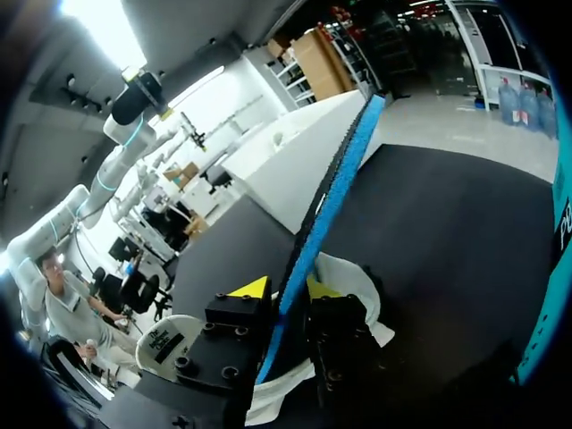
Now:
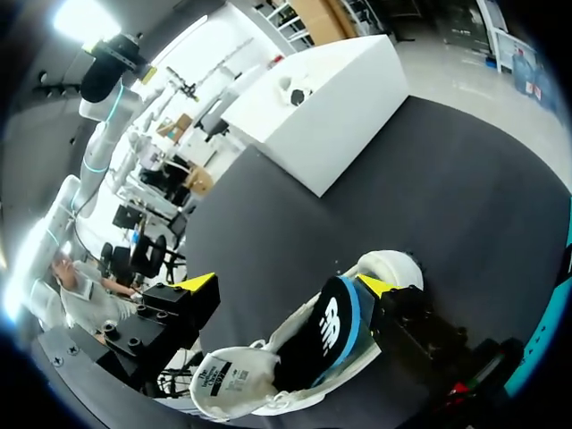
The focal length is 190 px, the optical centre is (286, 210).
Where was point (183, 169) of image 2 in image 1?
[185, 217]
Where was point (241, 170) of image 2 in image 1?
[235, 215]
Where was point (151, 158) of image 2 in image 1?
[155, 200]
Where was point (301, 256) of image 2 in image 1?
[273, 284]
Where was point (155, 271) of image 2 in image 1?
[144, 307]
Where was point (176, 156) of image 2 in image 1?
[179, 203]
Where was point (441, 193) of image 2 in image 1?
[404, 219]
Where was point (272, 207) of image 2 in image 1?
[255, 245]
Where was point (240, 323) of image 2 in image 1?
hidden
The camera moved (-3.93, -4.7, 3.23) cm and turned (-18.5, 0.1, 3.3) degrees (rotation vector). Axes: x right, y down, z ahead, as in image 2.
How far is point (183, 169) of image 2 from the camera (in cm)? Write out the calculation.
Match in image 1: (185, 217)
Lens distortion: too large to triangulate
Estimated depth ~ 374.8 cm
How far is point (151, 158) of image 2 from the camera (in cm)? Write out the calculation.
Match in image 1: (155, 200)
Lens distortion: too large to triangulate
Estimated depth ~ 339.8 cm
